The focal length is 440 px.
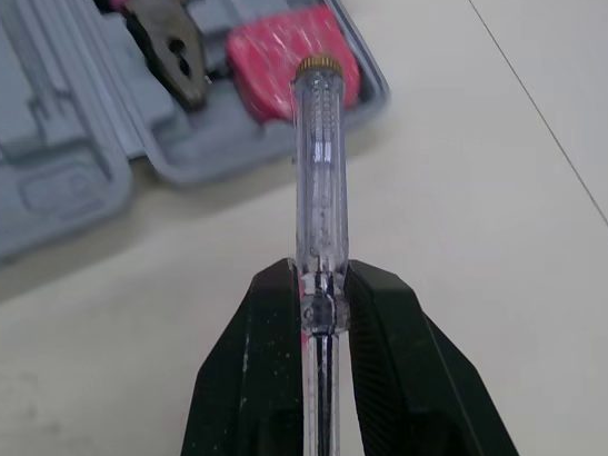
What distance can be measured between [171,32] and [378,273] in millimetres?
156

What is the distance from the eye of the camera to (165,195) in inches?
7.36

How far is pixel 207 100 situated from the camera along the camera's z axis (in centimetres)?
19.4

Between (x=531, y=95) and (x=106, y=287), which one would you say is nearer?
(x=106, y=287)

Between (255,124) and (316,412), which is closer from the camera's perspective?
(316,412)

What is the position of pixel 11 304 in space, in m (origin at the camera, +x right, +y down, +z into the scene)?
(-0.109, 0.029, 0.157)

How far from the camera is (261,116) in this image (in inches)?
7.81

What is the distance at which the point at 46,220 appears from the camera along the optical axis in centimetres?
15.0

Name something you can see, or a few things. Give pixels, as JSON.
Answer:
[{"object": "clear-handled screwdriver", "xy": [321, 169]}]

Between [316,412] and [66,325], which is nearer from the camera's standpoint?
[316,412]

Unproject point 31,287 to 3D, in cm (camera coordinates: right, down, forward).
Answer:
(-10.4, 2.3, 16.1)

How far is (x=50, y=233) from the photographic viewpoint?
0.491ft

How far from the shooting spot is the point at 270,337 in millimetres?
66

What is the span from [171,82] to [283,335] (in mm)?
152

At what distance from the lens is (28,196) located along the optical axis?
16.0cm

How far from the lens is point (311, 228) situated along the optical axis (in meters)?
0.103
